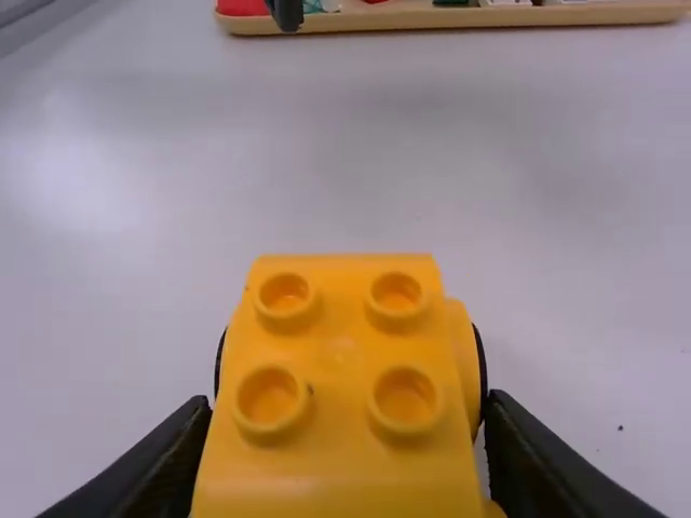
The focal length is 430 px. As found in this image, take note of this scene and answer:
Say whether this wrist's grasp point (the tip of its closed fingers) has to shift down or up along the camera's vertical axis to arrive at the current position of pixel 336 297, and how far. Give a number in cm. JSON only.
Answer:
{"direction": "up", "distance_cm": 2.8}

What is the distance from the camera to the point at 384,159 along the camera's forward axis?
0.666 feet

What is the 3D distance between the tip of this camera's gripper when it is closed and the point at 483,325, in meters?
0.058

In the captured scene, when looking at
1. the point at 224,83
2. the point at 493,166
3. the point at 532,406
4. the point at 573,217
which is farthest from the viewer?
the point at 224,83

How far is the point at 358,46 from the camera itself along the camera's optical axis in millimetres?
315

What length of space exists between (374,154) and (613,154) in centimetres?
11.3

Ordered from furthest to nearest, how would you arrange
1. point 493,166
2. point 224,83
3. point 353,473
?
point 224,83 → point 493,166 → point 353,473

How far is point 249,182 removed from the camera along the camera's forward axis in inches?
7.63

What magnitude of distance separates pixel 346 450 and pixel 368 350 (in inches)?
0.71

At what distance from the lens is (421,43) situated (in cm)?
31.5

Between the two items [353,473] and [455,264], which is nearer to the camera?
[353,473]

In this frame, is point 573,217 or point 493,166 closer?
point 573,217

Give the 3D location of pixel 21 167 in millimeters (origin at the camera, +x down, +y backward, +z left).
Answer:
(-49, -213, 166)

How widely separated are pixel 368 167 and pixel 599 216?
99 mm

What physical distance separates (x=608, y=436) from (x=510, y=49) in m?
0.281

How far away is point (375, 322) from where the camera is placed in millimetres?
79

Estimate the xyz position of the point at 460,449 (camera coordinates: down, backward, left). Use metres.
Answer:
(0.029, -0.065, -0.018)

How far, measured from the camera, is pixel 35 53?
34.0 cm

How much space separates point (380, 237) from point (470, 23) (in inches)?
9.86

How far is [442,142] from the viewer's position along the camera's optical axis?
0.693 feet

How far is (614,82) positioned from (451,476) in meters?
0.280

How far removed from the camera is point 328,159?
0.205 metres

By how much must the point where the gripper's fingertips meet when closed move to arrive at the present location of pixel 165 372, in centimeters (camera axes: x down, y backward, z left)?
(-0.2, -3.0, 5.4)

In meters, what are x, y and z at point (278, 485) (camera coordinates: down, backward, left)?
(0.033, -0.062, 0.010)

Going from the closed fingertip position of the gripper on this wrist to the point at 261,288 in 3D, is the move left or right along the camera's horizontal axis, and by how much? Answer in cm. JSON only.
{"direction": "left", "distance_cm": 1.7}

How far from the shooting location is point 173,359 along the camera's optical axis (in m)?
0.128
